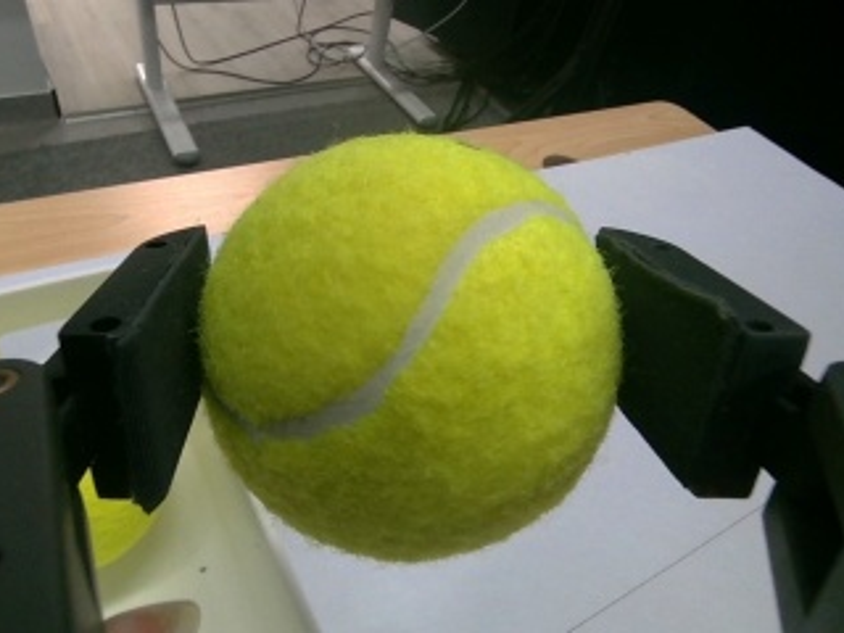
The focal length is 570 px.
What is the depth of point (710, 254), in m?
0.46
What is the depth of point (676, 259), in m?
0.09
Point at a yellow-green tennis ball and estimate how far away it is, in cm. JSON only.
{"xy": [412, 323], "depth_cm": 7.4}
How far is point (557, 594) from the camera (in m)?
0.26
